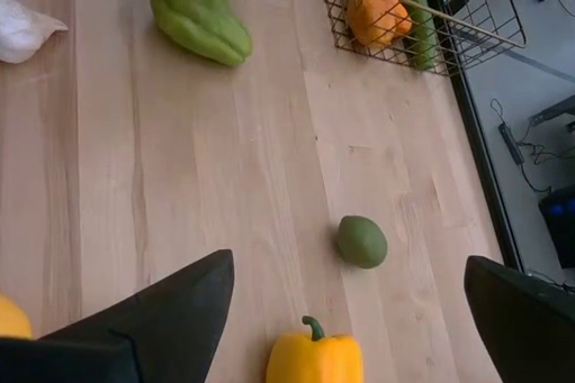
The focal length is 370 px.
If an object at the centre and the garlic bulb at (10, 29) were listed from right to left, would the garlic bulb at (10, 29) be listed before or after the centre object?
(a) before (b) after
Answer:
b
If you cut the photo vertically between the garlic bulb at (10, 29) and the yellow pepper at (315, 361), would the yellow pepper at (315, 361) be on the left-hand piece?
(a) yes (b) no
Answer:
b
